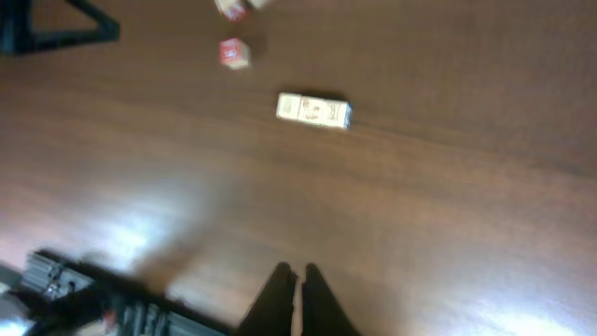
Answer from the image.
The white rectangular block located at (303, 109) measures 32 mm across.
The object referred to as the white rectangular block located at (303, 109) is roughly 95 mm long.
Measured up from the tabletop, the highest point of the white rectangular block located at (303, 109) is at 31 mm.
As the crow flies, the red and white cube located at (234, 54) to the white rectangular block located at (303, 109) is 132 mm.
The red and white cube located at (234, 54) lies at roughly 427 mm from the camera.
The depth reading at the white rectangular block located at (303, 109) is 394 mm.
